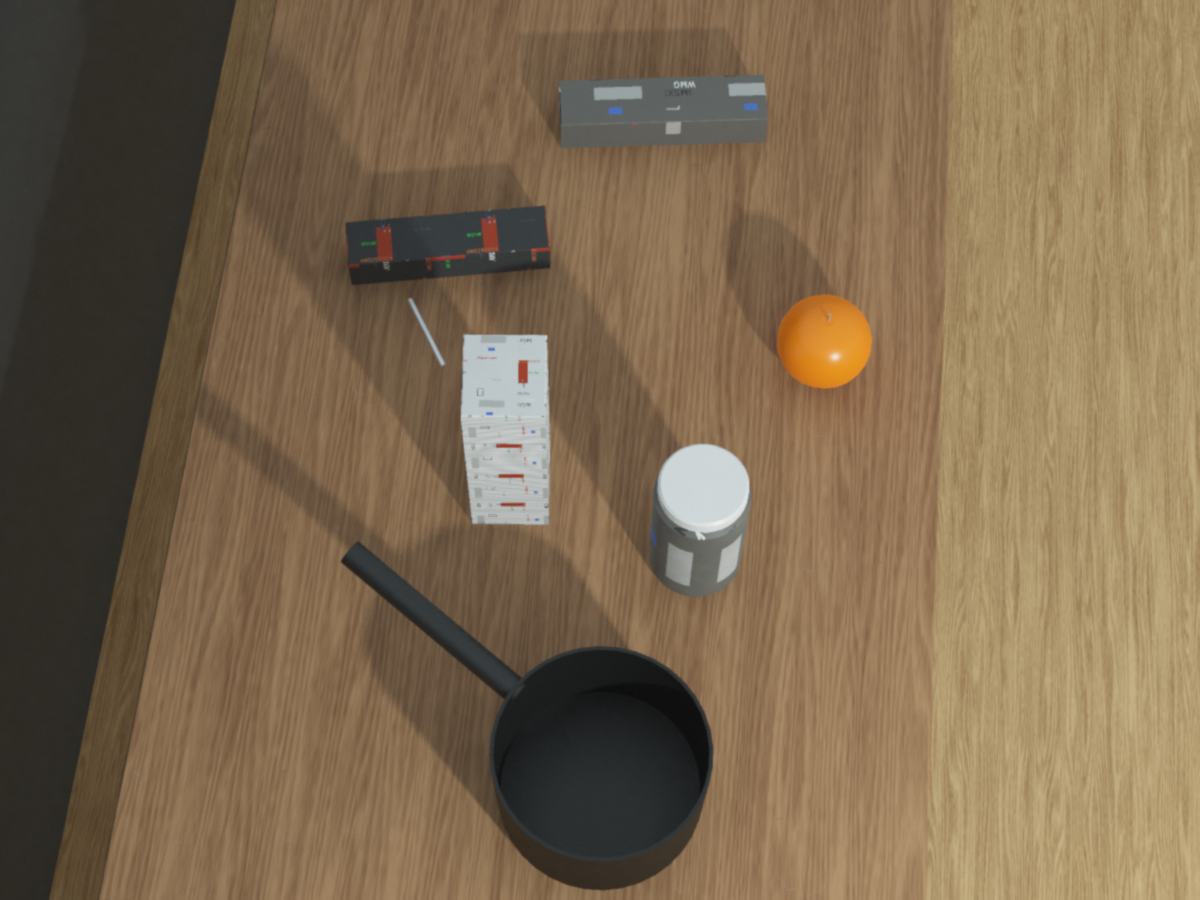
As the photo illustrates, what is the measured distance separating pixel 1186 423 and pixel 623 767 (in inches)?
46.47

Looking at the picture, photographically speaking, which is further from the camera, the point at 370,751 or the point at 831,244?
the point at 831,244

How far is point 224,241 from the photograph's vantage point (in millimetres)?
2746

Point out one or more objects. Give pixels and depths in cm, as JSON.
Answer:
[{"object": "pot", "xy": [580, 748], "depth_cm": 174.3}, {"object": "box", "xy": [662, 111], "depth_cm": 196.8}]

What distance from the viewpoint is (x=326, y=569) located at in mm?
1812

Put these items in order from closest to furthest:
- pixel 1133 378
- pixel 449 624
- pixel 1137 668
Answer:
pixel 449 624 < pixel 1137 668 < pixel 1133 378

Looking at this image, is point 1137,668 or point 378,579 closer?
point 378,579

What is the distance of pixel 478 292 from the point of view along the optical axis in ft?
6.327

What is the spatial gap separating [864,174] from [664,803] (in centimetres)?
62.3

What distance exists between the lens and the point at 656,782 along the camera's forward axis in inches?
68.15

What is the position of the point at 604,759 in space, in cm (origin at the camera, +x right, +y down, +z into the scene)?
(0.4, 24.7, 173.9)

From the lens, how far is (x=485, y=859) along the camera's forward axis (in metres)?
1.707

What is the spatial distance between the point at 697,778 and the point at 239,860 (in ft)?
1.202

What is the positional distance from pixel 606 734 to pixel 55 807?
0.880 metres

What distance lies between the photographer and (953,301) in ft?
8.915

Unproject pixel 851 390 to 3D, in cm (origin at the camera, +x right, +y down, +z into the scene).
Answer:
(21.9, -5.2, 188.9)

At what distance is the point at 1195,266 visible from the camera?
2.742 m

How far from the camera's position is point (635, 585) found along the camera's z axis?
1808mm
